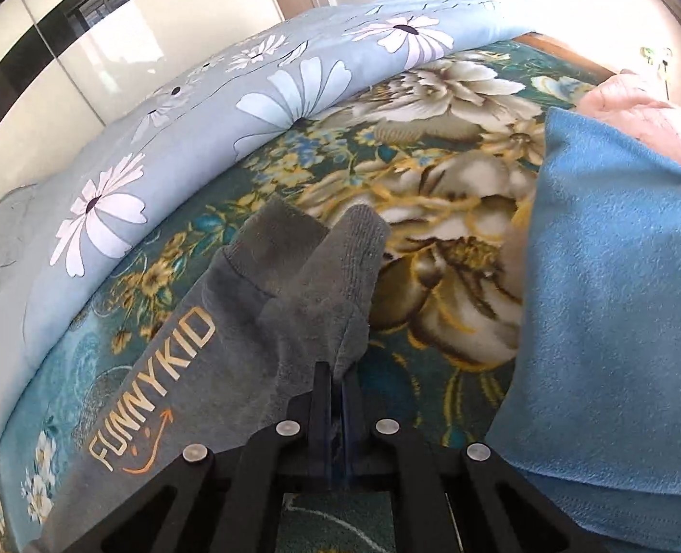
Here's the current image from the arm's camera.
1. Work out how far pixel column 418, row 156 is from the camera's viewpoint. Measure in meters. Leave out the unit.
0.221
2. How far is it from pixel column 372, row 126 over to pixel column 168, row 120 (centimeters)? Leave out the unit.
31.0
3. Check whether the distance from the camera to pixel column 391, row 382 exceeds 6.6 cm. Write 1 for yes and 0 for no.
1
